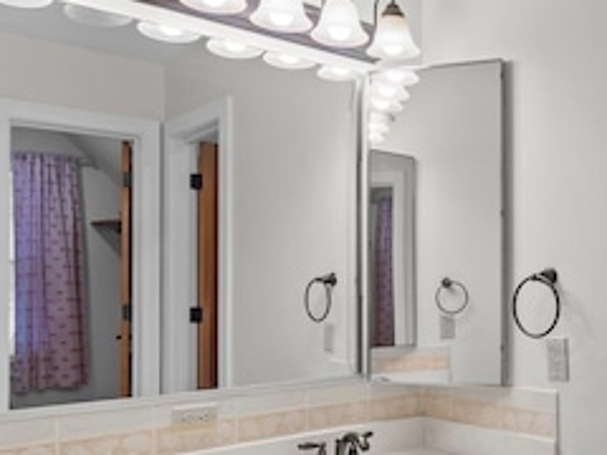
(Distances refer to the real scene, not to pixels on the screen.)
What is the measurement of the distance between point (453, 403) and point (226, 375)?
2.41 ft

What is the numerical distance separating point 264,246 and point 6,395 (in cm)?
74

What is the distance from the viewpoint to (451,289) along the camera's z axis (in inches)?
84.3

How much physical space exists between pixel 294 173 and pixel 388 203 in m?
0.31

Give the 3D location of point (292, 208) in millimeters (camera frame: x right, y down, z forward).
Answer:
(-17, -49, 2197)

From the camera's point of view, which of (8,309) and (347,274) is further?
(347,274)

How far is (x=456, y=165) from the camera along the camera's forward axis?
2156 millimetres

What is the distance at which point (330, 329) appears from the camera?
2.20 meters

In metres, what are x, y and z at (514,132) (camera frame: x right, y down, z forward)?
(0.63, -0.28, 2.04)

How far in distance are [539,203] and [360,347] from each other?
733mm

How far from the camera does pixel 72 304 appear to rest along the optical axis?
187 centimetres

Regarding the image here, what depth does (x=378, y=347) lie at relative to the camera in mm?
2244

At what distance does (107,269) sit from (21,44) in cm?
55

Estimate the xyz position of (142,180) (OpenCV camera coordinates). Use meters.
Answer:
(-0.39, -0.11, 1.97)

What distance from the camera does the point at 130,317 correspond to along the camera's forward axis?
193 centimetres

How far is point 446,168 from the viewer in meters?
2.18

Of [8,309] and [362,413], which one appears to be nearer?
[8,309]

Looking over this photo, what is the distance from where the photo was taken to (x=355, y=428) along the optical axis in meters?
2.21

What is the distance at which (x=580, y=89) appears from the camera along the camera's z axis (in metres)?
1.85

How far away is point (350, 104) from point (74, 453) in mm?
1278

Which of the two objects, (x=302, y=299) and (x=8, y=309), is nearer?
(x=8, y=309)
